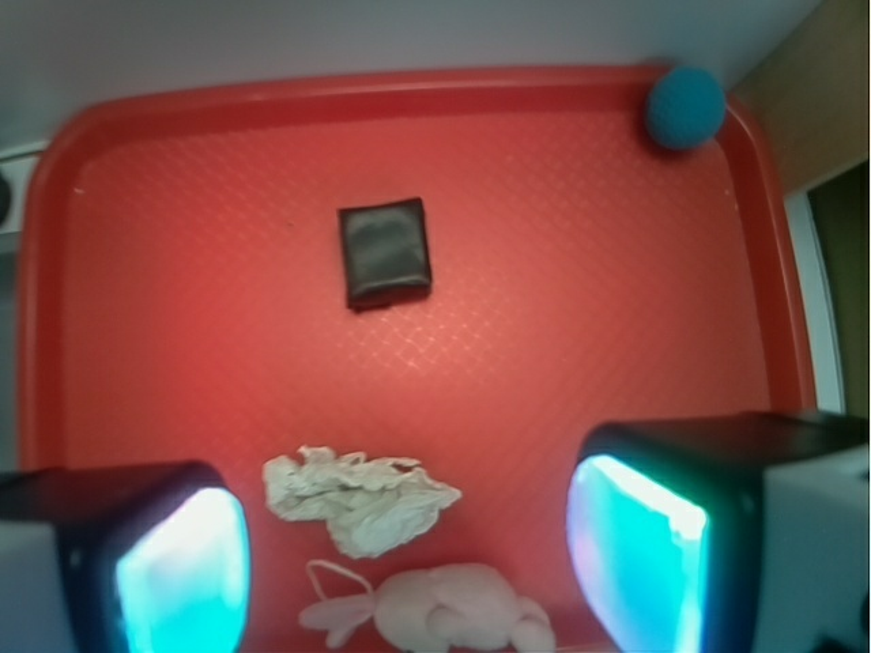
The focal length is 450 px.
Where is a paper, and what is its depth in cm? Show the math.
Location: (376, 504)
Endpoints: (265, 493), (438, 515)
Apparent span = √((438 - 265)² + (515 - 493)²) = 174 px
Real span ≈ 8.2 cm
Distance from the camera = focal length · real span / apparent span = 450 · 8.2 / 174 = 21.2 cm
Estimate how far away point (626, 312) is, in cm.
23.5
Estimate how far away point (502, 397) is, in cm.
22.9
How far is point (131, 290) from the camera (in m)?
0.23
